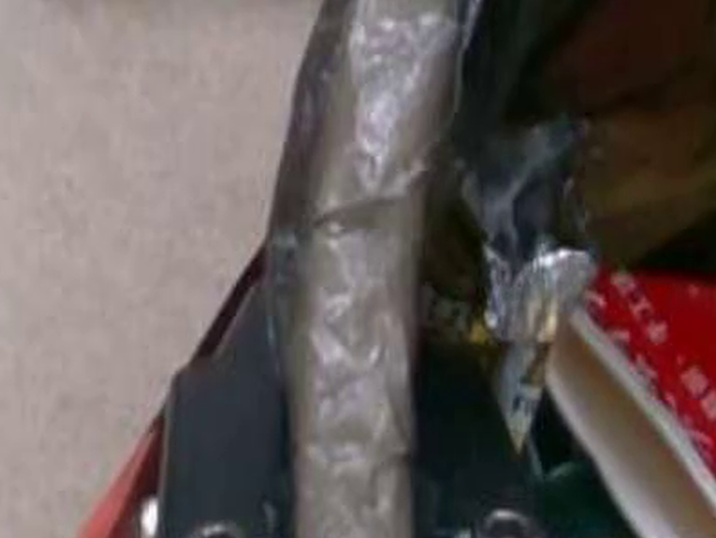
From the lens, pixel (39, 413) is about 42.9 centimetres away.
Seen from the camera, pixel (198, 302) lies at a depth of 47.0 centimetres.
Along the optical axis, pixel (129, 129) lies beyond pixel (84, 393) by 9.3 centimetres.
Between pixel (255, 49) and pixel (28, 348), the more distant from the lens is pixel (255, 49).
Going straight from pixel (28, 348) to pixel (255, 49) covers 20.5 centimetres.
